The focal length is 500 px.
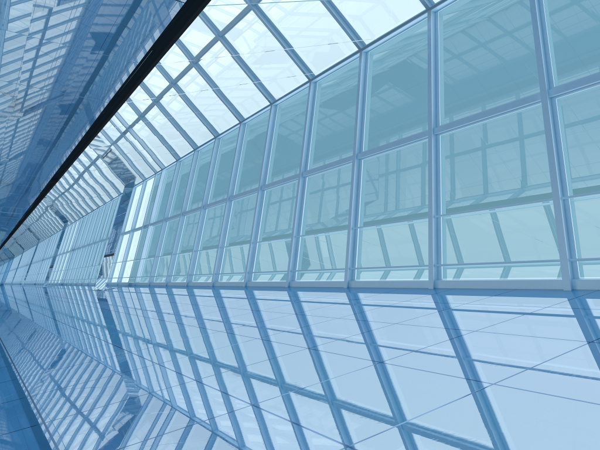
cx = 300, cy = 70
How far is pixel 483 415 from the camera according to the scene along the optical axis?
234 centimetres

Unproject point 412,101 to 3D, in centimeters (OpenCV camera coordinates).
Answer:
(1203, 333, 5289)

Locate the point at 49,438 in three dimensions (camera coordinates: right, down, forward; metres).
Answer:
(-1.44, 2.12, 2.86)

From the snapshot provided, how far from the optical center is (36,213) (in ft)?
77.5

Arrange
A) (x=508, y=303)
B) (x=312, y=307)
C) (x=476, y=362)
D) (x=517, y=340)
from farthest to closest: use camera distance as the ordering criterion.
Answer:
(x=312, y=307)
(x=508, y=303)
(x=517, y=340)
(x=476, y=362)

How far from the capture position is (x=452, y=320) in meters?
4.58

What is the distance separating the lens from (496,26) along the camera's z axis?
59.1 metres

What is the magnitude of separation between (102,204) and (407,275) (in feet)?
91.2

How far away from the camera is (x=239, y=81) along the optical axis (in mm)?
9948

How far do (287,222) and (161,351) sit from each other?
33079 millimetres

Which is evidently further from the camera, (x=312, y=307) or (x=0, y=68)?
(x=0, y=68)

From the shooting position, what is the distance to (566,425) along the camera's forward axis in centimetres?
211

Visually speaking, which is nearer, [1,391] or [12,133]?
[1,391]

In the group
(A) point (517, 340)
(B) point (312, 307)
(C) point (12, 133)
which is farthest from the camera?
(C) point (12, 133)

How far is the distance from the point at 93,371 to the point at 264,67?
18.9 feet

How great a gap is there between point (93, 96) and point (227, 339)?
490cm

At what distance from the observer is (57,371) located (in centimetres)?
474

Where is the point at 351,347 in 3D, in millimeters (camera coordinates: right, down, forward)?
(423, 2265, 4051)

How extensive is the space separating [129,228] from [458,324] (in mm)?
18709

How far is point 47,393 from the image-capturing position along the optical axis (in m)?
3.94

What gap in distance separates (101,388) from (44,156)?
32.3 feet

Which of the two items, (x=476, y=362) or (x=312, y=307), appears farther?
(x=312, y=307)

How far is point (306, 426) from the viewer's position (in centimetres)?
251
